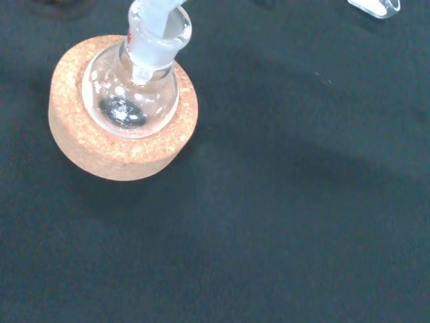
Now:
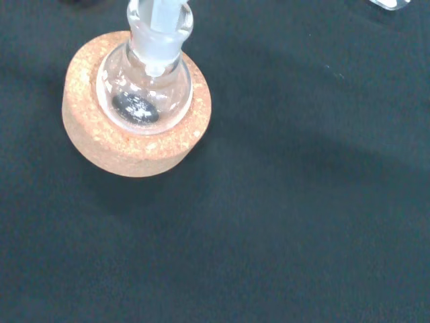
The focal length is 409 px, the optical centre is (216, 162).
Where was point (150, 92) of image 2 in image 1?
[137, 96]
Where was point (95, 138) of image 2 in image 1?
[79, 141]
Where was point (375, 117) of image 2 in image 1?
[364, 124]
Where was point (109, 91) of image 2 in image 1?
[97, 93]
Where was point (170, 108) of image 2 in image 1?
[156, 111]
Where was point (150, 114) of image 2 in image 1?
[136, 117]
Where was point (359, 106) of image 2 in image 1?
[348, 113]
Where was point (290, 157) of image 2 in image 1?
[278, 162]
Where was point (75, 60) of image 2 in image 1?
[61, 63]
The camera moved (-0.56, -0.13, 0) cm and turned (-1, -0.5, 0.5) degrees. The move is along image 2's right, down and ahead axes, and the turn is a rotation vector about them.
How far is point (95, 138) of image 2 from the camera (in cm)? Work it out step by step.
In image 1: (79, 141)
Lens distortion: small
With the camera's turn undone = (79, 141) rotated by (1, 0.5, -0.5) degrees = (83, 135)
Disparity in x = 83 − 95 = -12 px
Pixels from centre = 83 − 216 = -133 px
Depth = (focal length × move right − pixels from centre × move ahead) ÷ disparity = (409 × (-0.56) − (-133) × 0) ÷ (-12) = (-229.04 − 0) ÷ (-12) = -229.04 ÷ (-12) = 19.1 cm
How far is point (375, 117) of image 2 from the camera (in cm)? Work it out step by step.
In image 1: (364, 124)
Lens distortion: small
With the camera's turn undone = (364, 124) rotated by (1, 0.5, -0.5) degrees = (368, 115)
Disparity in x = 368 − 375 = -7 px, too small to triangulate
Depth ≈ 32.8 cm
